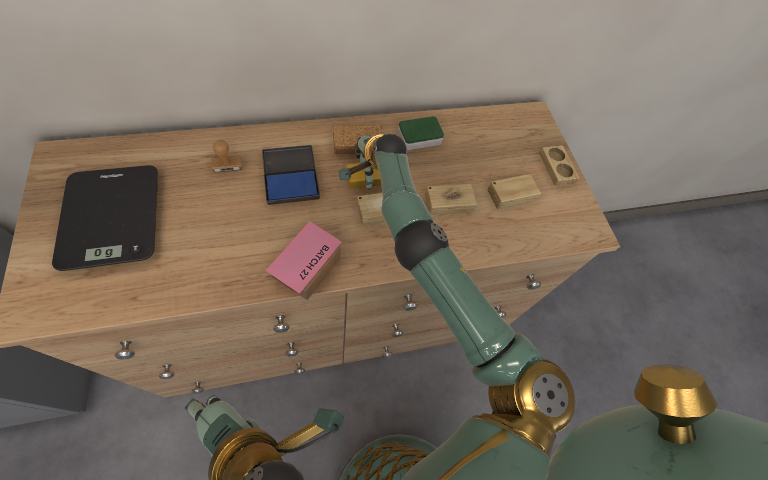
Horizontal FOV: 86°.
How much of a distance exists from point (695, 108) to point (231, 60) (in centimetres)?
136.7

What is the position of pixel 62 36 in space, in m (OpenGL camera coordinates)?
(-0.556, 0.352, -0.711)

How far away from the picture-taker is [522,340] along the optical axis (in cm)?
49.6

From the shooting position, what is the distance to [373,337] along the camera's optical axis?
120.5 cm

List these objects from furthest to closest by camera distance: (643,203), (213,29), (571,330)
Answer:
(643,203) > (571,330) > (213,29)

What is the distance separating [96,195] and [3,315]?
255 mm

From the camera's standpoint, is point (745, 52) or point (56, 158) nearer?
point (56, 158)

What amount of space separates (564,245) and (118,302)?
878mm

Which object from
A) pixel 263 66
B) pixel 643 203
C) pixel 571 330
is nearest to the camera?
pixel 263 66

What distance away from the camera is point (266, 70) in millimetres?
854

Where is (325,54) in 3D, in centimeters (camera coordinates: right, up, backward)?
(-12.1, 38.3, -84.9)

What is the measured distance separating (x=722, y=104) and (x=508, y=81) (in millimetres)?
812

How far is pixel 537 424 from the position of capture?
0.455 metres

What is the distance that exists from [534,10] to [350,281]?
0.678m

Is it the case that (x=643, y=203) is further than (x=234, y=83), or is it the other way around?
(x=643, y=203)

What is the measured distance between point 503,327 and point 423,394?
43.03 inches

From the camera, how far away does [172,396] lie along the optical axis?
4.625 feet

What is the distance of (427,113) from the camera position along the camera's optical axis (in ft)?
3.364

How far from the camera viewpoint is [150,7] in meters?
0.699

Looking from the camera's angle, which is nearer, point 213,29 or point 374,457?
point 213,29

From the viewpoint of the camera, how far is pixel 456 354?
62.02 inches

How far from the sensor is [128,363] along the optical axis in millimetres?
949

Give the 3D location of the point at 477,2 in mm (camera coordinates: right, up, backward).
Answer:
(185, 471, -815)
